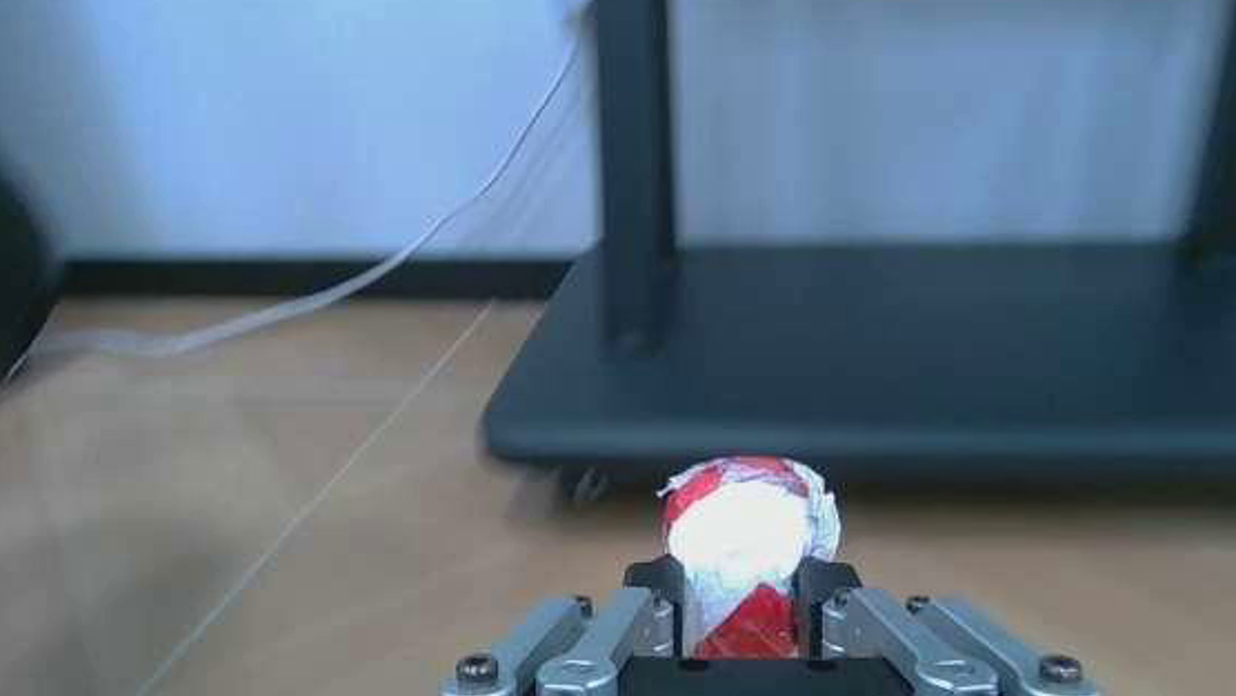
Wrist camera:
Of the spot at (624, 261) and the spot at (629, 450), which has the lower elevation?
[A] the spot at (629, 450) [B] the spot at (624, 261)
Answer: [A]
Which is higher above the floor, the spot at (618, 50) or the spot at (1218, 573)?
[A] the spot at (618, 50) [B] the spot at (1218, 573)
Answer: [A]
